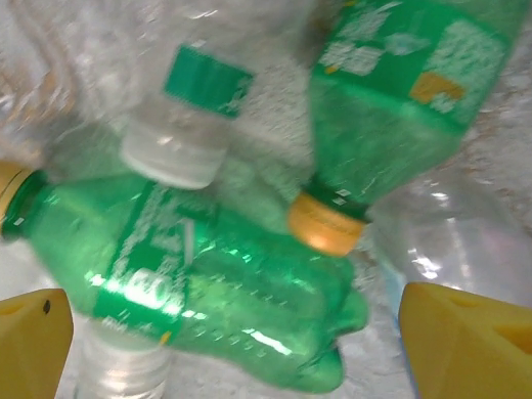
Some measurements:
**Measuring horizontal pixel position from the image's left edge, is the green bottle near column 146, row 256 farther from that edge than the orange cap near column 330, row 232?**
no

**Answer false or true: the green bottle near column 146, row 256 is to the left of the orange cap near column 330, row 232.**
true

